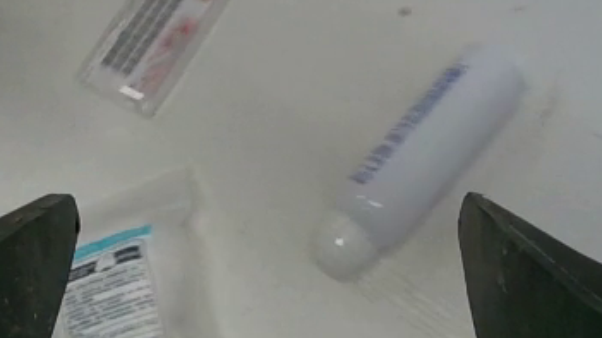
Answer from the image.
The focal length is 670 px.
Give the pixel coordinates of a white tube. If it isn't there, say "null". [424, 158]
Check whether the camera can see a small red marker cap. no
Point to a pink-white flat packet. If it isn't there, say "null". [160, 28]
